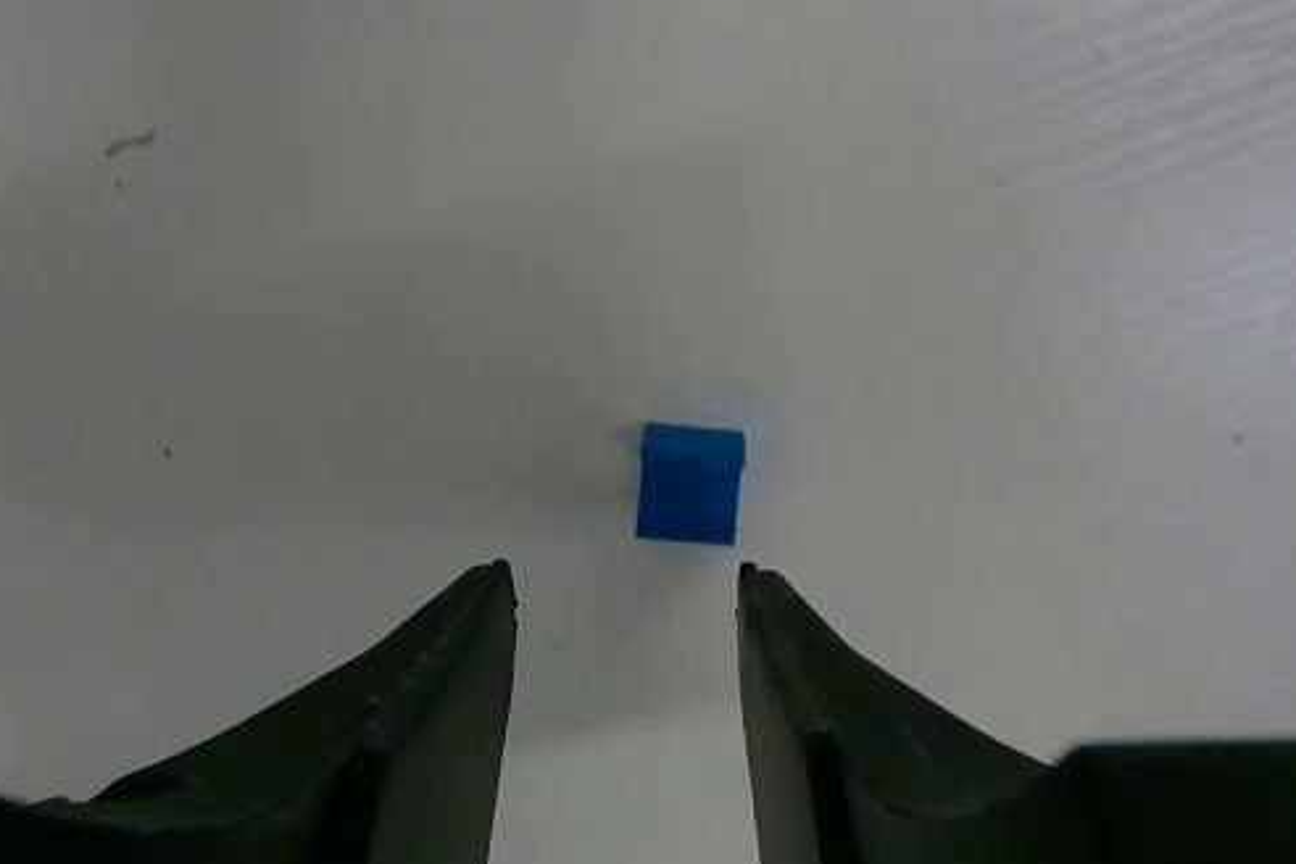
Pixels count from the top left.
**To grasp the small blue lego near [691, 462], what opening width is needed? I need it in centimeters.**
1.6 centimeters

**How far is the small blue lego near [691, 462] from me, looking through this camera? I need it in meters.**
0.159 meters

